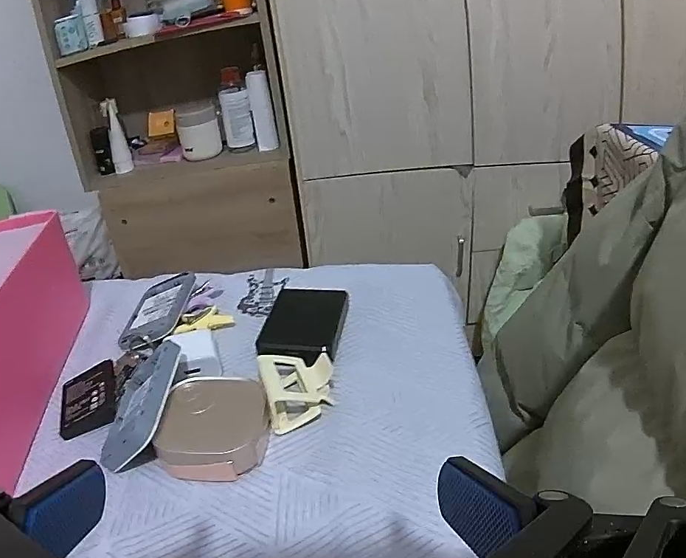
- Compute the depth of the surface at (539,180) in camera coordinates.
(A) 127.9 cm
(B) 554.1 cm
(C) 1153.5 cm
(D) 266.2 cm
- A
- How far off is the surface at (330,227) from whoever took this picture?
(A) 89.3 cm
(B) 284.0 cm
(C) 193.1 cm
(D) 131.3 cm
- D
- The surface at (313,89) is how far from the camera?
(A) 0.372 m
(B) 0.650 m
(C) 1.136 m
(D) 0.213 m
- C
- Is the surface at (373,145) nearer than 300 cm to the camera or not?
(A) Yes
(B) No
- A
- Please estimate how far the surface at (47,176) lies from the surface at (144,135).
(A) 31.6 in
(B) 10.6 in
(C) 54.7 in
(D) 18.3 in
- D
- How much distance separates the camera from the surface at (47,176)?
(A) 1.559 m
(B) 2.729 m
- A
